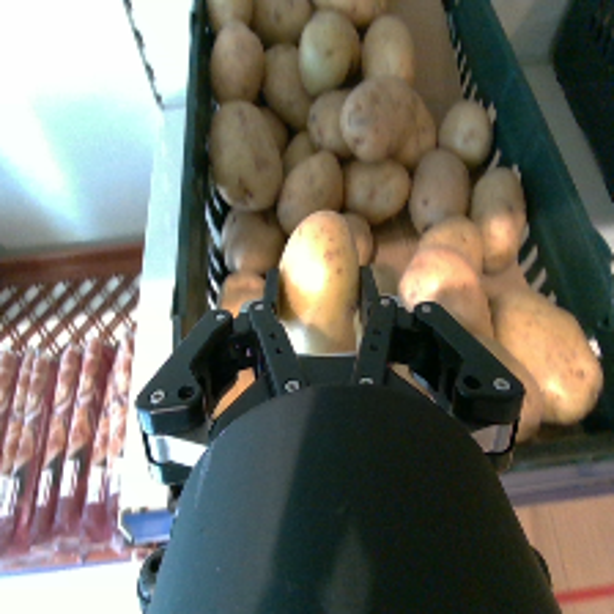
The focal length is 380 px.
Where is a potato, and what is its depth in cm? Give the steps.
Position in the image: (316, 185)
Endpoints: (278, 206), (342, 174)
Size in pixels = √((342 - 278)² + (206 - 174)²) = 72 px
Real size ≈ 7.8 cm
Distance from the camera = focal length × real size / size in pixels = 380 × 7.8 / 72 = 41.2 cm
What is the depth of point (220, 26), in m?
0.489
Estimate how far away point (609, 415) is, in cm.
30.5
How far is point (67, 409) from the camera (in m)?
0.628
